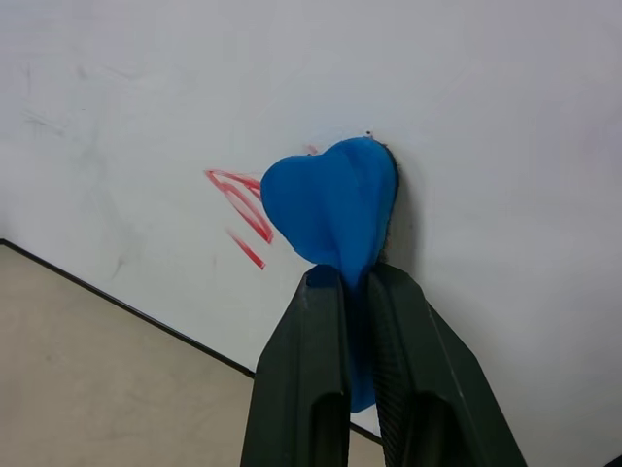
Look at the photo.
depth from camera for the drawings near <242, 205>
~0.124 m
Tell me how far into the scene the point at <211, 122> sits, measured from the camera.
~0.113 m
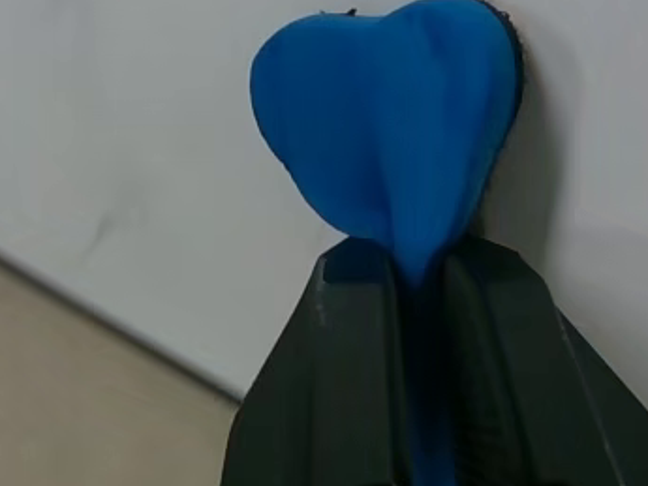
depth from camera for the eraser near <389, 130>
~0.090 m
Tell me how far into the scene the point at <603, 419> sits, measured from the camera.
~0.067 m
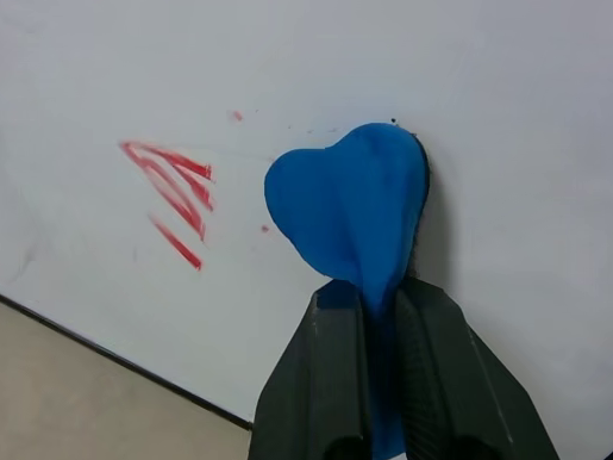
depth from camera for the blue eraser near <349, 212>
~0.093 m
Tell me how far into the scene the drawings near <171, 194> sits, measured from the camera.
~0.130 m
